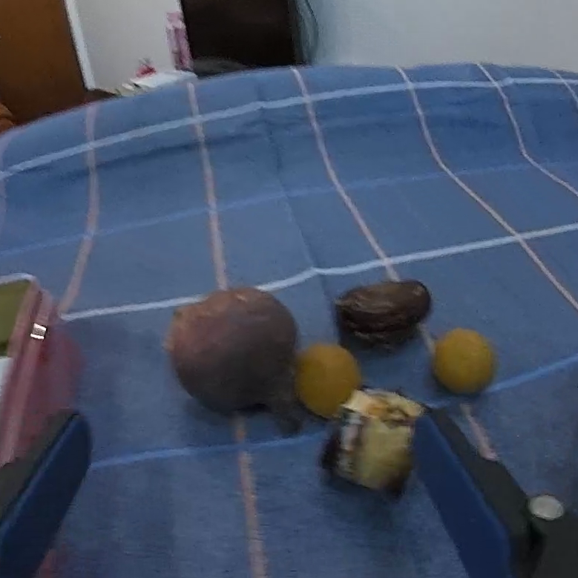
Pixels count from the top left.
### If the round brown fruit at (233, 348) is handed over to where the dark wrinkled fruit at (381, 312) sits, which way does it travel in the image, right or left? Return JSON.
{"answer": "right"}

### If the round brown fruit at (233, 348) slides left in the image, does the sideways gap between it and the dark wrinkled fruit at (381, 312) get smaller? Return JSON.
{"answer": "no"}

